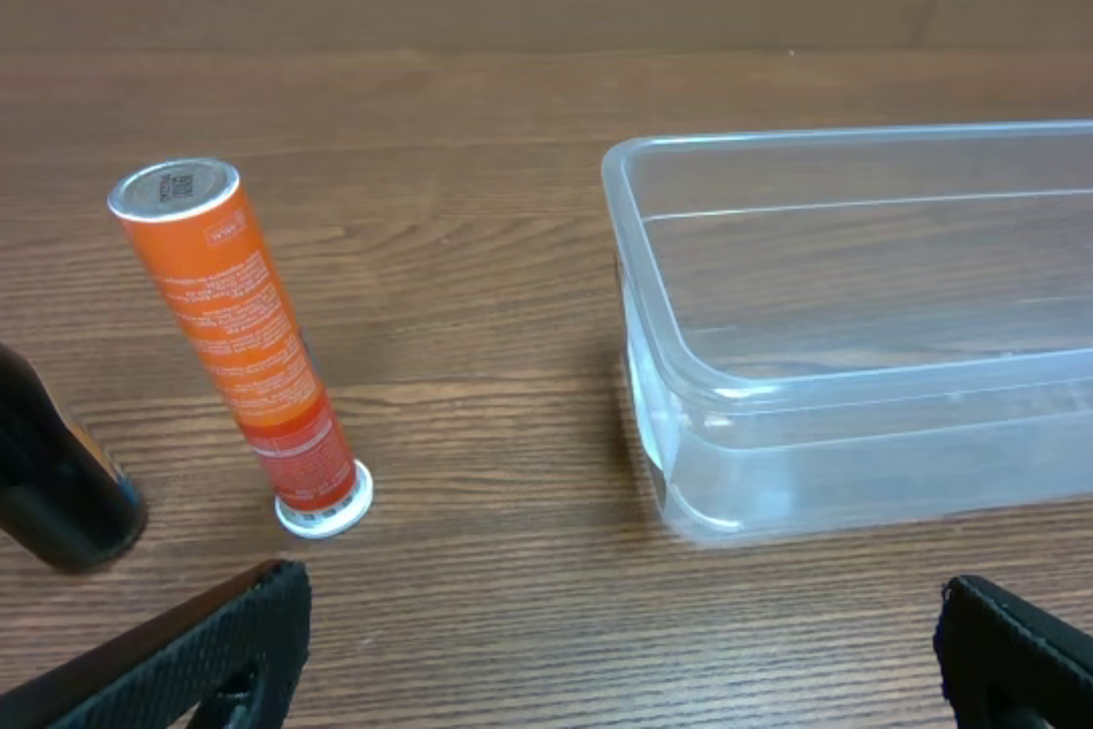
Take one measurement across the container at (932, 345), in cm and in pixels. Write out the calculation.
True span ≈ 15.2 cm
Edge pixels: (934, 127), (952, 511)
Span in the image = √((952 − 934)² + (511 − 127)²) = 384 px
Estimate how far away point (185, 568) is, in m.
0.227
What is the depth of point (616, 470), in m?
0.265
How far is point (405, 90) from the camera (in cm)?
48.6
